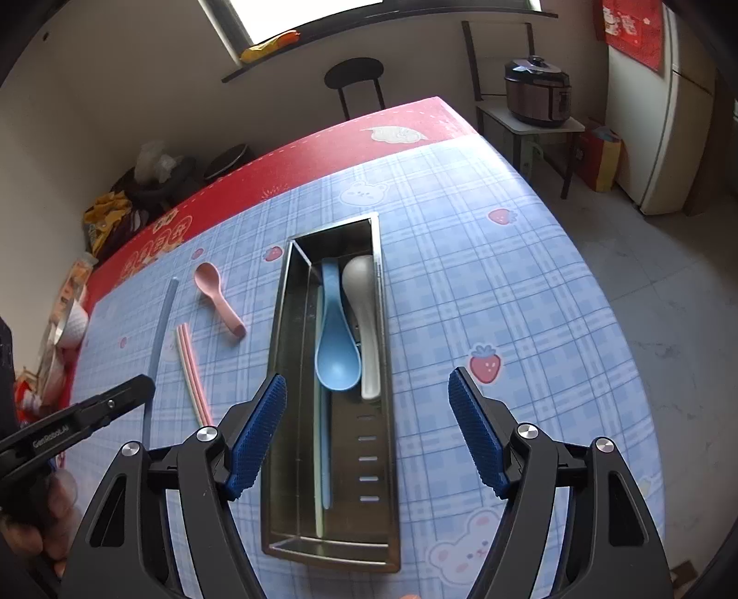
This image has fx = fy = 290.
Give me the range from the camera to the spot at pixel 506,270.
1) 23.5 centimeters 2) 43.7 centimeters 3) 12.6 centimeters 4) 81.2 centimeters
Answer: 1)
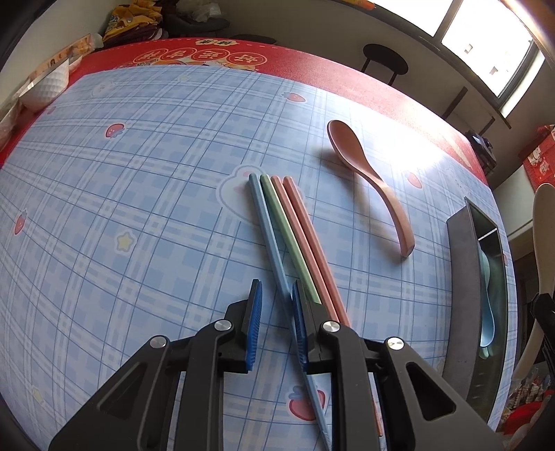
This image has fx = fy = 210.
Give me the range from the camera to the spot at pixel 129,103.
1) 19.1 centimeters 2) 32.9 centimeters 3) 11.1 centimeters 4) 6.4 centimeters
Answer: 1)
